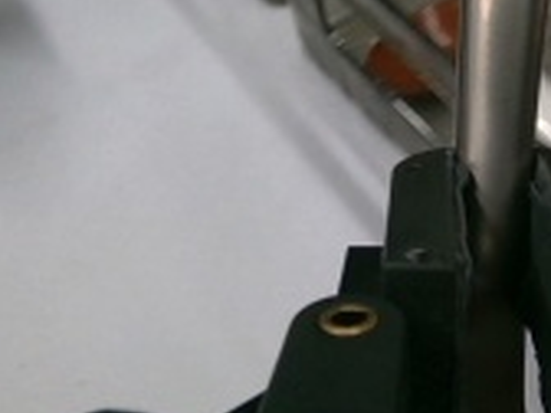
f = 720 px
Between the point at 500,21 and the point at 332,237, the nearer to the camera turns out to be the point at 500,21.
The estimated depth of the point at 424,293 from the camera is 7.0 centimetres.
For the point at 411,201 versus the point at 306,14, closer to the camera is the point at 411,201.
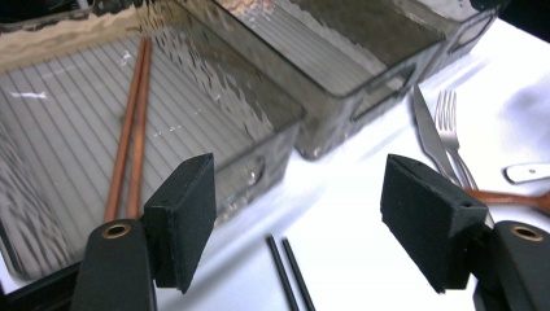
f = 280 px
Between the point at 513,139 and the point at 321,128, the nearer to the camera turns out to be the point at 321,128.
The estimated depth of the point at 337,139 from the camera is 24.5 centimetres.
For the brown chopsticks at 129,127 versus the point at 494,297, closer to the camera is the point at 494,297.
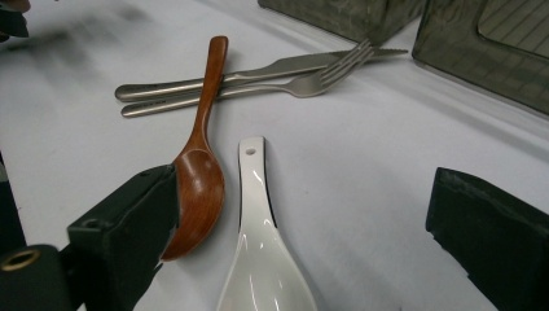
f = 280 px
Between the white spoon at 259,259 and the wooden spoon at 201,170, the nearer to the camera turns out to be the white spoon.
The estimated depth of the point at 291,51 from the camera is 23.6 centimetres.
For the point at 232,162 versus the point at 267,231, closer to the camera is the point at 267,231.
